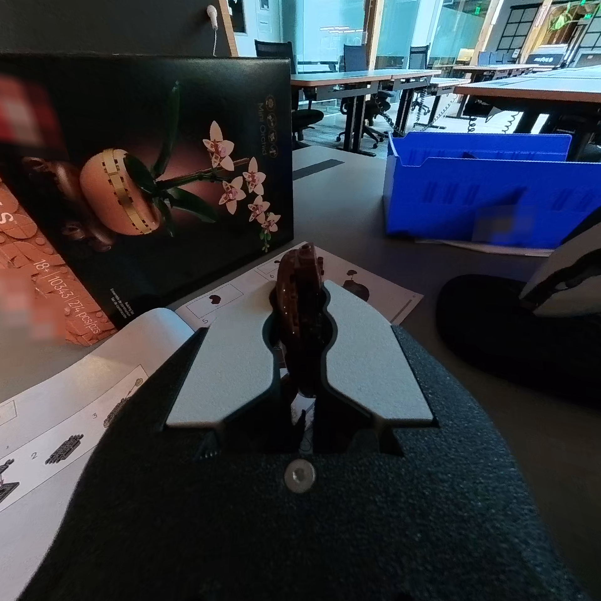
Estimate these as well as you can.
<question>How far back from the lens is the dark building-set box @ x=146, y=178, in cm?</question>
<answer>19.7 cm</answer>
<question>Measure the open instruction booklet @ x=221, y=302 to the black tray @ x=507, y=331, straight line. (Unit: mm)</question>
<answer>269 mm</answer>
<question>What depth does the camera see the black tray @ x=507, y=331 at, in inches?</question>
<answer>8.6 in</answer>
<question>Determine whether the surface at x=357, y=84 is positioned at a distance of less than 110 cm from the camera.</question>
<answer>no</answer>
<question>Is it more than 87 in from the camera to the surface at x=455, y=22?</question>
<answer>yes</answer>
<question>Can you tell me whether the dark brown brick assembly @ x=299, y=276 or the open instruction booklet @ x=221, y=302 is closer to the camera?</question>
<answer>the dark brown brick assembly</answer>
